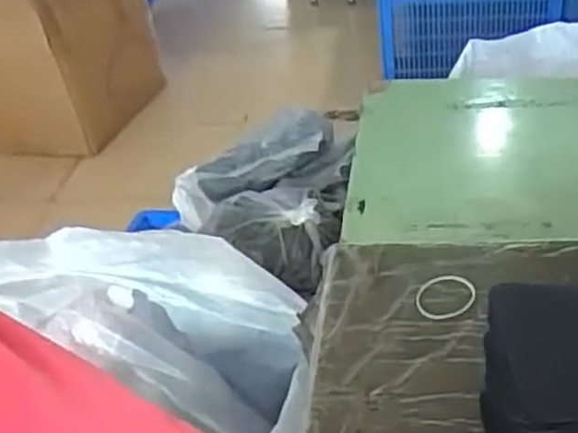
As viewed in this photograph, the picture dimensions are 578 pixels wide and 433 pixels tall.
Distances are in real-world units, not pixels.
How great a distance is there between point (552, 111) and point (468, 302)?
516mm

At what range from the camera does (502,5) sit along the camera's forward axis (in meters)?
2.39

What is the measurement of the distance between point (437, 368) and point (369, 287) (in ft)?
0.36

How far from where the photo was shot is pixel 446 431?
477mm

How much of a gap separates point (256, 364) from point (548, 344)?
558 millimetres

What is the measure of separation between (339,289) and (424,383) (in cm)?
12.4

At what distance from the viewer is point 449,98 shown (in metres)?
1.01

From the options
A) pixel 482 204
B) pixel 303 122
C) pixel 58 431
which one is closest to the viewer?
pixel 58 431

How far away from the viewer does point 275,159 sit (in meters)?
1.08

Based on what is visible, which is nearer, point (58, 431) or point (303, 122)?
point (58, 431)

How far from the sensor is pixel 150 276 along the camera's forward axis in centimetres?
83.5

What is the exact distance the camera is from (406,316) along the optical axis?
0.58 m

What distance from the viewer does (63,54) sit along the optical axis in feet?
7.59

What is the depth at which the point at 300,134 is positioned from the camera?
1080 millimetres

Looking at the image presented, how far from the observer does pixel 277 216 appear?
0.97 m

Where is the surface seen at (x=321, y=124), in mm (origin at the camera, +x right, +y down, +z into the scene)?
(55, -134, 1087)

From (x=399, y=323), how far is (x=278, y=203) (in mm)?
427

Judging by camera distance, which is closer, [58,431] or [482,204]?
[58,431]

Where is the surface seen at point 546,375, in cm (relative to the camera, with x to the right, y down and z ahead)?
(14.8, 9.2, 38.1)

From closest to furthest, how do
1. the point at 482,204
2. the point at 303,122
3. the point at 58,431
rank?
the point at 58,431, the point at 482,204, the point at 303,122

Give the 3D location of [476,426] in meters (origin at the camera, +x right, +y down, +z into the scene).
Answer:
(0.134, 0.151, 0.479)

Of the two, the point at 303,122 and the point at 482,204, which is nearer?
the point at 482,204

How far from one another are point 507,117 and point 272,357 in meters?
0.48
